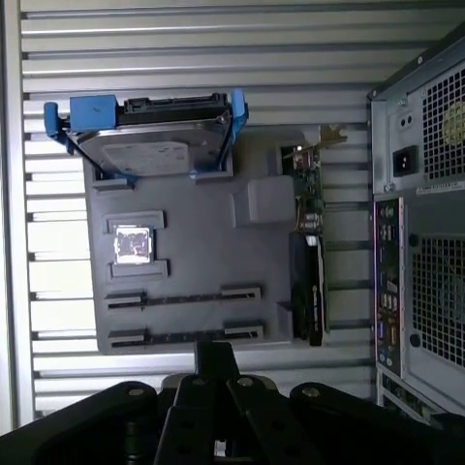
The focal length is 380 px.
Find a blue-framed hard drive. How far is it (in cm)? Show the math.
Location: (143, 138)
Edges: (53, 139), (239, 132)
Apparent size = sqrt((239 - 53)^2 + (139 - 132)^2) = 186 px
Physical size: about 11.6 cm
Distance from the camera = focal length * physical size / apparent size = 380 * 11.6 / 186 = 23.7 cm
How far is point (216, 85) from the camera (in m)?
0.377
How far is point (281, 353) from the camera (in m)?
0.380
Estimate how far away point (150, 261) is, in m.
0.361
